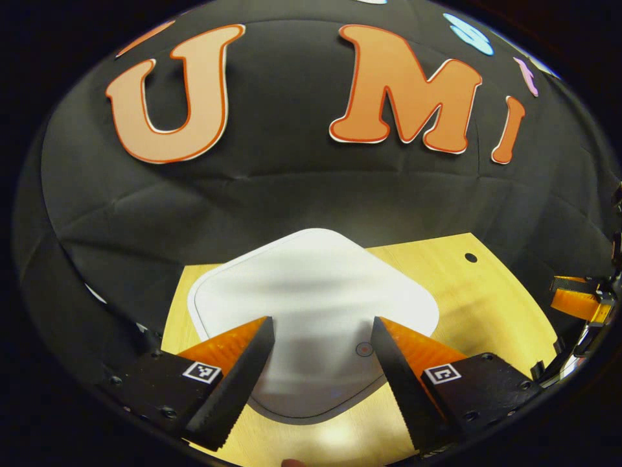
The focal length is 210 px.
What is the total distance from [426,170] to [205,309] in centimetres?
54.1

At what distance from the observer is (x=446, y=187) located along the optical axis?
0.492 metres

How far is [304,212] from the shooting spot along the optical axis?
0.495m

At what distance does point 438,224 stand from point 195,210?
74.3cm

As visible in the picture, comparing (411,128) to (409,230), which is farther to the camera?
(409,230)

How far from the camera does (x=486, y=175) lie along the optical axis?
18.64 inches

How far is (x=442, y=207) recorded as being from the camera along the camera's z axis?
1.826ft

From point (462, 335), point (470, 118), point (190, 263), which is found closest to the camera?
point (470, 118)

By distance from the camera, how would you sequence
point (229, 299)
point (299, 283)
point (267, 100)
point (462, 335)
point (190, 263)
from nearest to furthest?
1. point (229, 299)
2. point (299, 283)
3. point (267, 100)
4. point (462, 335)
5. point (190, 263)

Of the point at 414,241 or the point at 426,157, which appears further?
the point at 414,241

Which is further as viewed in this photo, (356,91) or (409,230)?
(409,230)

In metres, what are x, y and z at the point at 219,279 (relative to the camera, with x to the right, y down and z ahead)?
(-0.109, 0.060, 0.225)

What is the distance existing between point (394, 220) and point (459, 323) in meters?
0.396

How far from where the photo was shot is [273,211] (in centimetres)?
47.8

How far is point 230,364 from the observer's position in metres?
0.079

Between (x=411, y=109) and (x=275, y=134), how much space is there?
0.902 ft

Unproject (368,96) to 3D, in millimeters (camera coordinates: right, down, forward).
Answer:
(101, -286, 293)

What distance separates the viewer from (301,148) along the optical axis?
1.199 ft

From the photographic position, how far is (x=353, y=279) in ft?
0.748

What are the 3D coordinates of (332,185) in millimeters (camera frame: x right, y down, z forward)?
(45, -119, 443)

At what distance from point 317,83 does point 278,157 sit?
178mm

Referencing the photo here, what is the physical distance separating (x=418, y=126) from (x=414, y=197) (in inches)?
8.92

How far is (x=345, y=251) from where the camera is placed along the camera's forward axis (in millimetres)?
271
